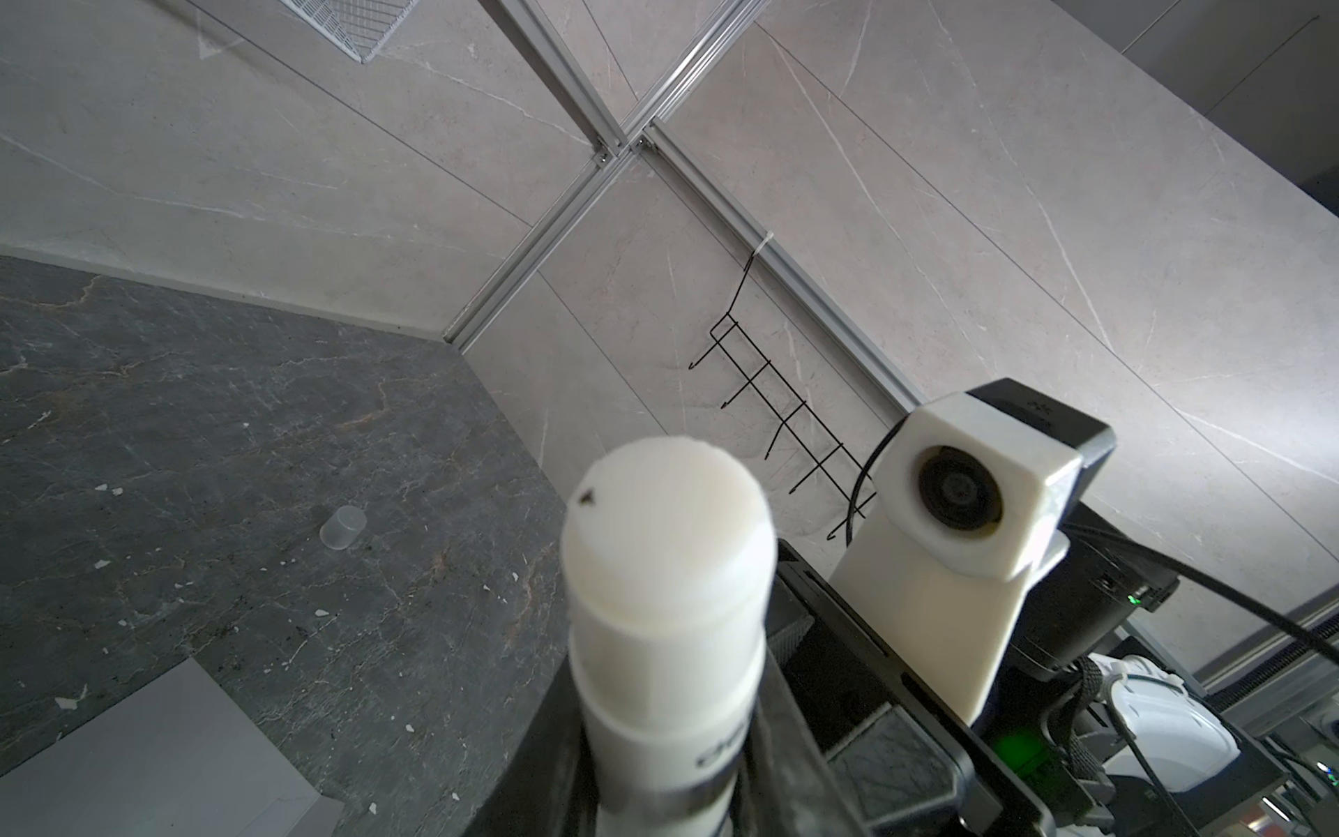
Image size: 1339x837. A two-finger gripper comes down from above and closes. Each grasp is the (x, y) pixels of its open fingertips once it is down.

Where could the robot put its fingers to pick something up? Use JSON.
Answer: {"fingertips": [[314, 515], [363, 548]]}

